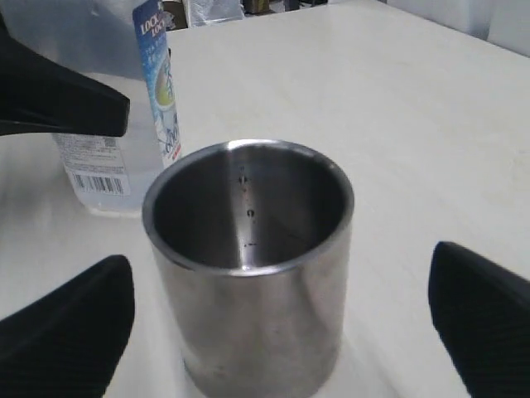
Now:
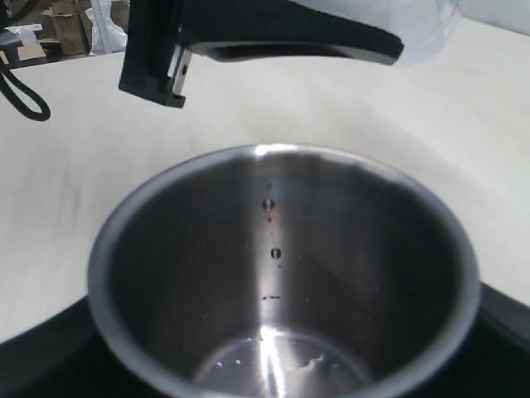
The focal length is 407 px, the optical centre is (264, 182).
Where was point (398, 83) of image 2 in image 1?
[346, 74]
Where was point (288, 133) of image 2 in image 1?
[252, 119]
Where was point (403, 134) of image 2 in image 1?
[346, 120]
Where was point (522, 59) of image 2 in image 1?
[450, 53]
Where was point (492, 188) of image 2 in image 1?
[408, 162]
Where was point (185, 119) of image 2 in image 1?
hidden
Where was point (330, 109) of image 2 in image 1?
[288, 98]
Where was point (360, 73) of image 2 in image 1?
[314, 65]
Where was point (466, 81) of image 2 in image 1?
[401, 73]
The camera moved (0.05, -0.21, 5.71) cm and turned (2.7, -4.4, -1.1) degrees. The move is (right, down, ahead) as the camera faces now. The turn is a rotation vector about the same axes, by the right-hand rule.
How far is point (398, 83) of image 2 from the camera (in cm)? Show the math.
Match in image 1: (346, 74)
Lens distortion: small
Without the rotation = (346, 74) rotated by (-2.7, 4.4, 1.1) degrees = (380, 94)
Parallax in x = 380 − 398 = -18 px
Pixels from centre = 380 − 264 = 116 px
Depth = (focal length × move right − pixels from centre × move ahead) ÷ parallax = (407 × 0.05 − 116 × 5.71) ÷ (-18) = (20.35 − 662.36) ÷ (-18) = -642.01 ÷ (-18) = 35.7 cm
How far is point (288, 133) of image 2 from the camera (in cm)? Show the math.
Match in image 1: (252, 119)
Lens distortion: small
Without the rotation = (252, 119) rotated by (-2.7, 4.4, 1.1) degrees = (284, 139)
Parallax in y = 139 − 133 = 6 px, too small to triangulate
Depth ≈ 29.6 cm
